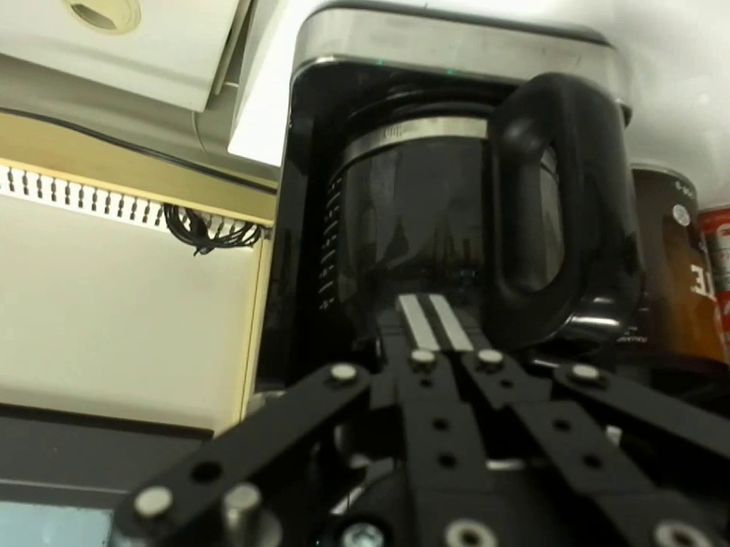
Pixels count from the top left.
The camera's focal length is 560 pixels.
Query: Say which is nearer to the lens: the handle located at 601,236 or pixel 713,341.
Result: The handle located at 601,236
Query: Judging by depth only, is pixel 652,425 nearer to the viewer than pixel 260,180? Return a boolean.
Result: True
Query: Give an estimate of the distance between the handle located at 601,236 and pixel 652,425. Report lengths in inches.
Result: Around 5.7 in
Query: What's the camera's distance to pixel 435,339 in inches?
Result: Around 5.6 in
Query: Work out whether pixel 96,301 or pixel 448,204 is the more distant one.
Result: Pixel 96,301
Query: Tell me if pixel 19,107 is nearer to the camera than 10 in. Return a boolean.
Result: False
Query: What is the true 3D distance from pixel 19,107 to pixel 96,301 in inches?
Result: Around 8.4 in
